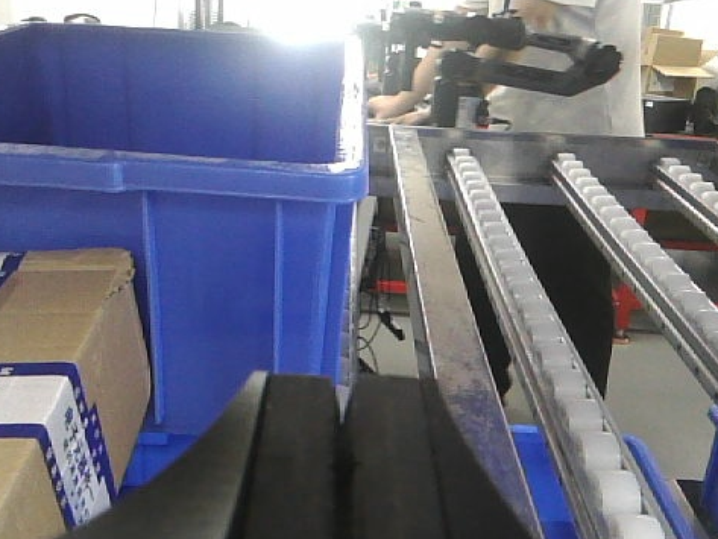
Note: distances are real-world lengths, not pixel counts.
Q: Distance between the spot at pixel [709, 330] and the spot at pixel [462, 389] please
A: 28.7 cm
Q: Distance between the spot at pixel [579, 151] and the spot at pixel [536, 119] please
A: 41.4 cm
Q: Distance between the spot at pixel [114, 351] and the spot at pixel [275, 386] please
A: 25.3 cm
